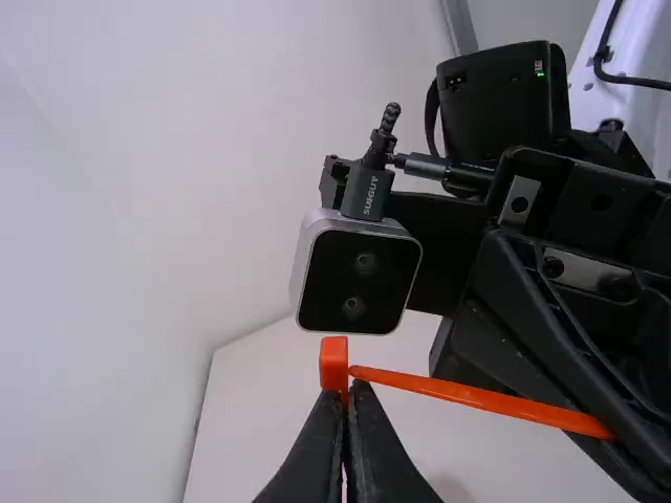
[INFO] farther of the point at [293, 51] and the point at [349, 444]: point at [293, 51]
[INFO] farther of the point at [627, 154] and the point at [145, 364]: point at [145, 364]
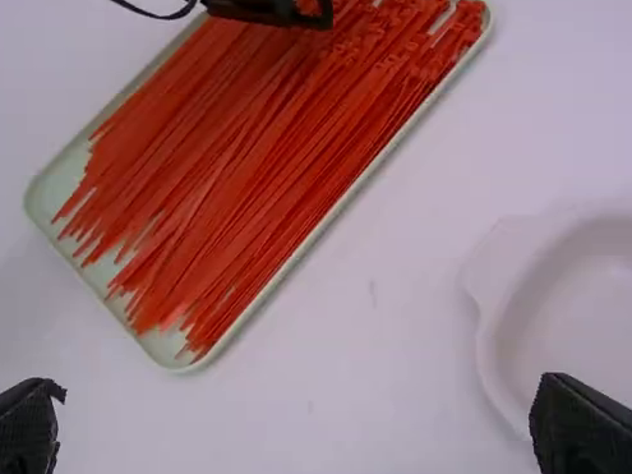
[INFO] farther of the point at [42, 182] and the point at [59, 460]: point at [42, 182]
